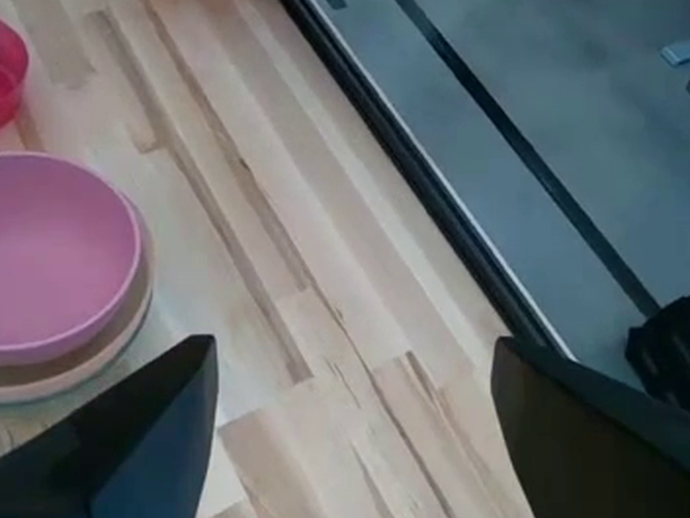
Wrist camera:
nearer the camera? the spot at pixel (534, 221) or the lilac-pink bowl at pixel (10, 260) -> The lilac-pink bowl at pixel (10, 260) is closer to the camera.
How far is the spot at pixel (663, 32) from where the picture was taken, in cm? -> It's 248.4 centimetres away.
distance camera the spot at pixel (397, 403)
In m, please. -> Around 0.505 metres.
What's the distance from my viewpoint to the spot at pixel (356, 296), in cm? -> It's about 54.3 centimetres away.
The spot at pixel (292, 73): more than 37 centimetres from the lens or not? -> Yes
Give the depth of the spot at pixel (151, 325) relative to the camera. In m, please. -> About 0.475 metres from the camera.
